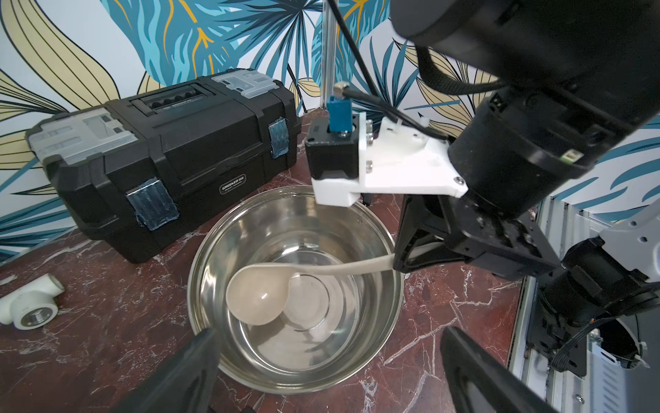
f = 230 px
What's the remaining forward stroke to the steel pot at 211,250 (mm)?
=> approx. 182mm
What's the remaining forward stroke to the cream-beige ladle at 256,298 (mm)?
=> approx. 167mm
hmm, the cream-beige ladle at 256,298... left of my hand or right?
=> left
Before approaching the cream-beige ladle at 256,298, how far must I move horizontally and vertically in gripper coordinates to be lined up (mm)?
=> 100mm to the left / 161mm down
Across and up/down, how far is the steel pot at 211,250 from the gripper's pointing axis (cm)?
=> 15.4cm to the left / 9.7cm down
